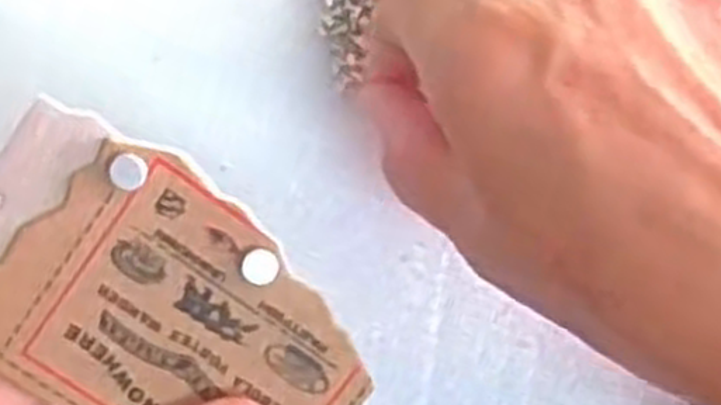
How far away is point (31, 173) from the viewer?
0.669 ft

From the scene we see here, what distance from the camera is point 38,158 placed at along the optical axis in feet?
0.667

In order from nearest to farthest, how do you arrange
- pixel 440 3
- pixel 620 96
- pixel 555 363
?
pixel 620 96
pixel 440 3
pixel 555 363

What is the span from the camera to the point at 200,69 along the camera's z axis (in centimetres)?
29.8

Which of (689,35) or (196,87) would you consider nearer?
(689,35)

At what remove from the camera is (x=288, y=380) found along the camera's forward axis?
0.704 feet

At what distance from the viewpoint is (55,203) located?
0.205m

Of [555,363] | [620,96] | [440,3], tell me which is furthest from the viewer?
[555,363]

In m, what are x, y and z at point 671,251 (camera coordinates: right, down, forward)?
(0.055, 0.009, 0.198)

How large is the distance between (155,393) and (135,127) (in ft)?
0.311

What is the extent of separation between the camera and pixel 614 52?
0.679 feet

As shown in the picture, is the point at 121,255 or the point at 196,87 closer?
the point at 121,255

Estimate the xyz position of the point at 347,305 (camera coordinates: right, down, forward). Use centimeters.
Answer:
(-0.3, 2.6, 27.8)

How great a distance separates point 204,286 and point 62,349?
0.031m

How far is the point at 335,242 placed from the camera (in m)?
0.283

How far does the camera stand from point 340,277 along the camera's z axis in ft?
0.917

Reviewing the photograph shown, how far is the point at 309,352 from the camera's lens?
8.38 inches

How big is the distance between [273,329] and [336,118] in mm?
98

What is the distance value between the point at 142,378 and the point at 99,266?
0.024 meters

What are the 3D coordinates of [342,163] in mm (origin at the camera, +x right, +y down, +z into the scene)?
(-5, -10, 293)

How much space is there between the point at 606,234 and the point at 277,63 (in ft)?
0.417

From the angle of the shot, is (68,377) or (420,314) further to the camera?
(420,314)
